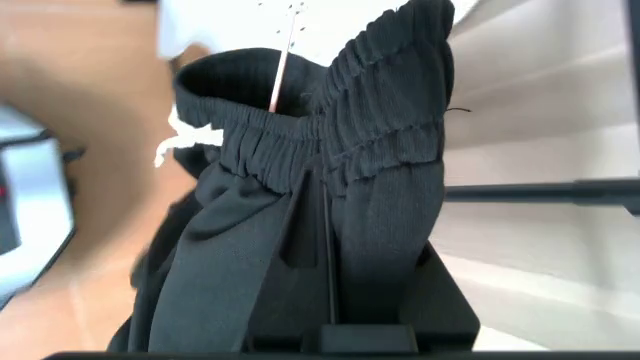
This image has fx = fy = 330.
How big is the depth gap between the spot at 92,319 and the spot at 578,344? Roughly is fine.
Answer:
approximately 50 centimetres
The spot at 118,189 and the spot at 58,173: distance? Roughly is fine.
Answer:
approximately 29 centimetres
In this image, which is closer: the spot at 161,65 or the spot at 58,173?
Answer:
the spot at 58,173
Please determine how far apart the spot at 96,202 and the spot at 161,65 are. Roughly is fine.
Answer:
approximately 53 centimetres
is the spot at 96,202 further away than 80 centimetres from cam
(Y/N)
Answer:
Y
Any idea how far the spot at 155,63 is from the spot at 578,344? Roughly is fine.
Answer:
approximately 139 centimetres
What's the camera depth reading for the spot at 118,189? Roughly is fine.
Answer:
approximately 110 centimetres
